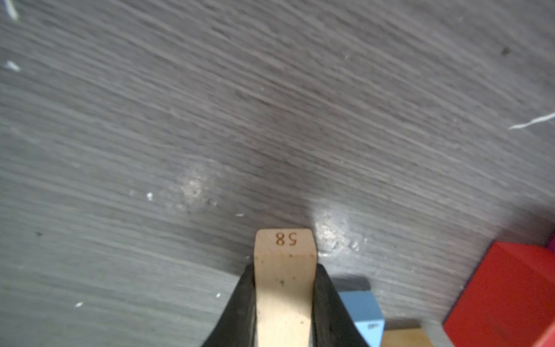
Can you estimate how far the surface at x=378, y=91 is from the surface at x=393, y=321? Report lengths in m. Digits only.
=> 0.121
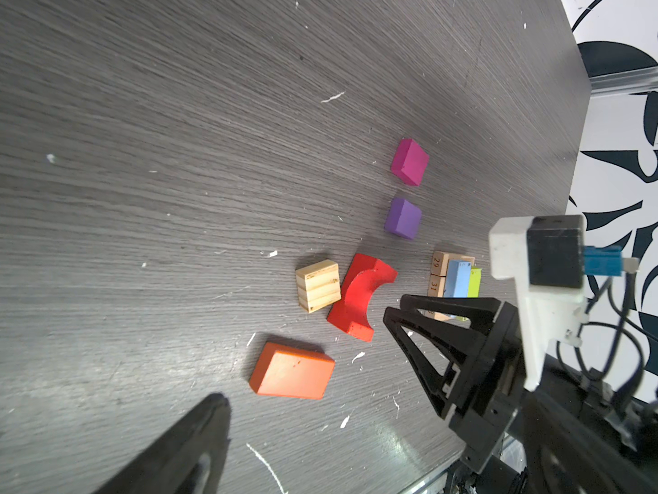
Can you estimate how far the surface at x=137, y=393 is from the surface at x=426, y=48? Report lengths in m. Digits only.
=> 0.334
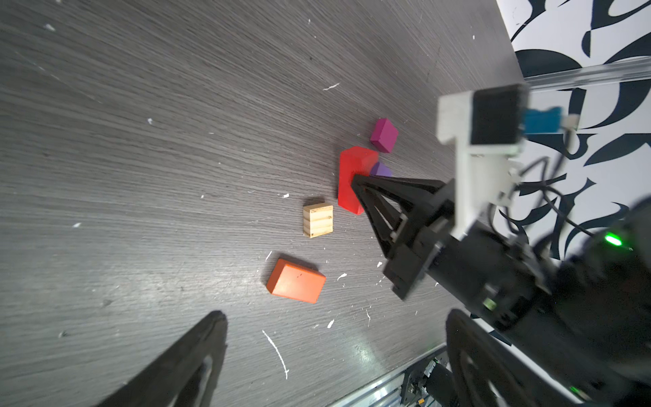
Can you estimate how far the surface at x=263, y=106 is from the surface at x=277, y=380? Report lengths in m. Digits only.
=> 0.275
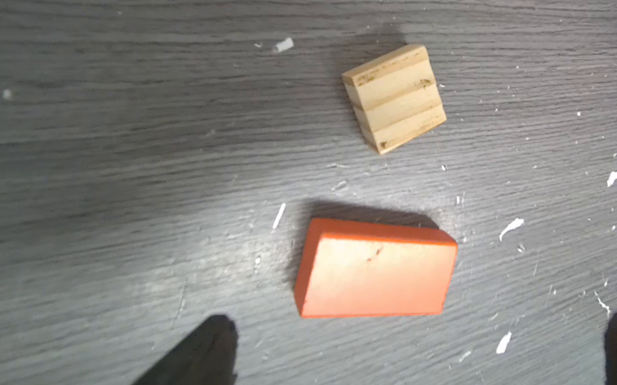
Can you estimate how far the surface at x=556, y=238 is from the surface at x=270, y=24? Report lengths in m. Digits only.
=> 0.175
